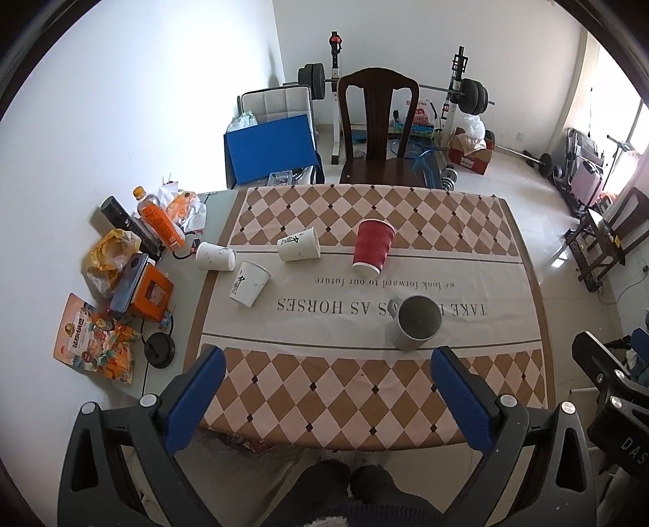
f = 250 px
Estimate how far from the lens the mug at column 417, row 322 is. In inches, please. No need to be exact. Leave out the unit.
=> 18
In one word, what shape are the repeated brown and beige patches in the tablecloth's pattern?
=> Diamond
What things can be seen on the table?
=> There are several white cups, a red cup, a gray mug, an orange-coloured bottle, a black bottle, an orange and black box and some packets on a patterned tablecloth and the table's edge.
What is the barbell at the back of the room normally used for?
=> Lifting weights for exercise
